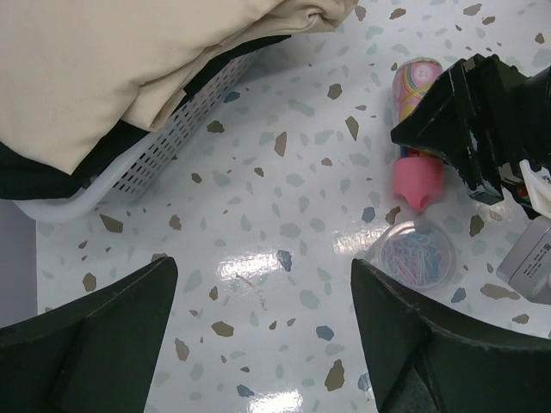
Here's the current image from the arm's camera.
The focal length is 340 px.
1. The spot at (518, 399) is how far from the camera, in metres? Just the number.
0.051
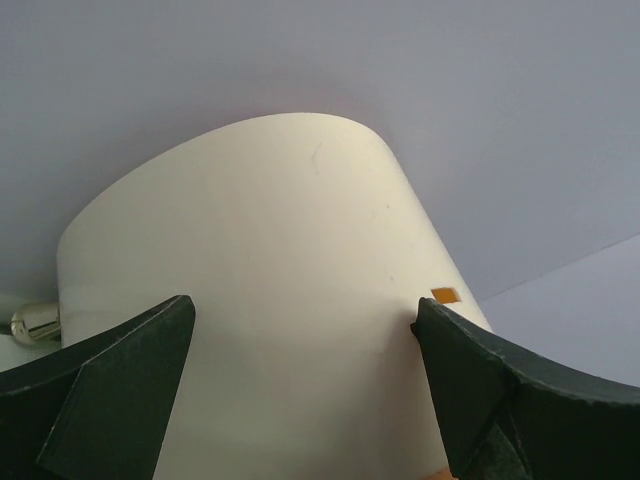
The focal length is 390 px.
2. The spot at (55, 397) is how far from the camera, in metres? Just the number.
0.071
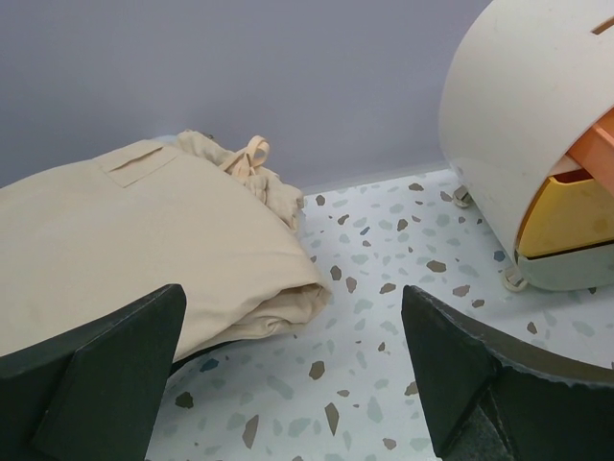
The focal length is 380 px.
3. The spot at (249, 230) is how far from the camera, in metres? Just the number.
0.307
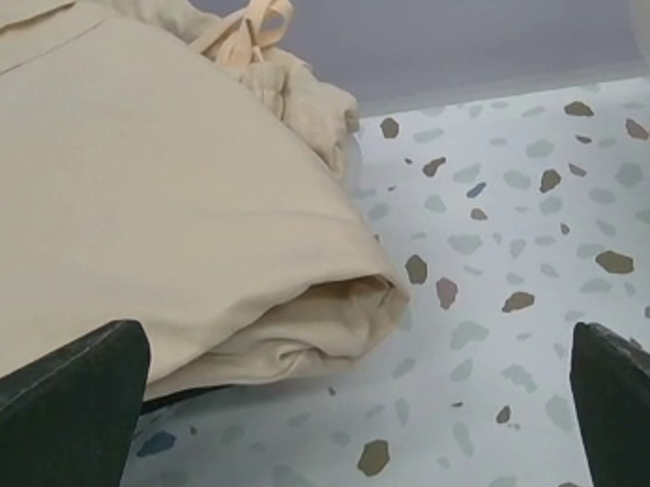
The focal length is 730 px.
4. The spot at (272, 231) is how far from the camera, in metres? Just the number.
0.276
